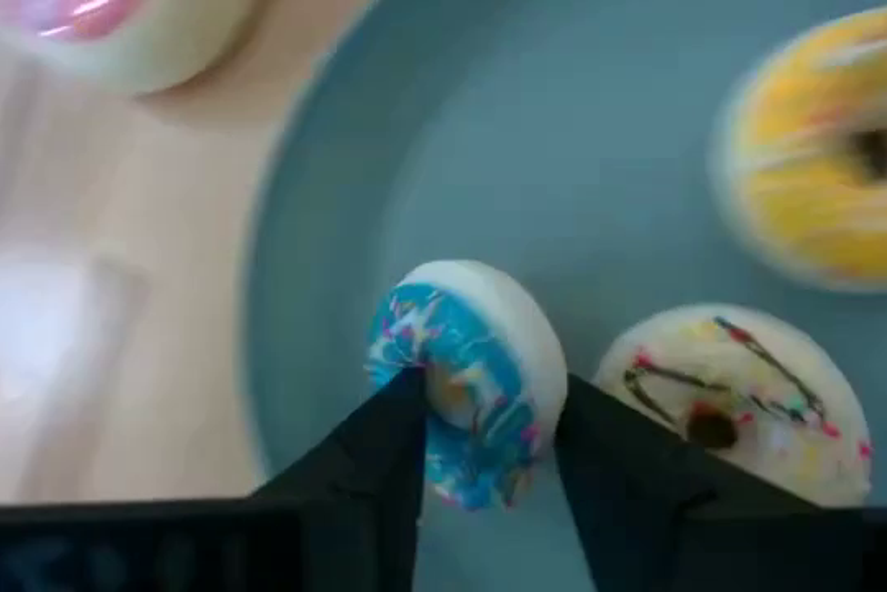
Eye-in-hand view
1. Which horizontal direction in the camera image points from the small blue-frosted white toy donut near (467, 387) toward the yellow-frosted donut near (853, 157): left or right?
right
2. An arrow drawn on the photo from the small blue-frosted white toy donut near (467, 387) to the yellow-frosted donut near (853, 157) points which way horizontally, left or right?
right
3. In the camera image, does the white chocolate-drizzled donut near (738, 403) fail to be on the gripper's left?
yes
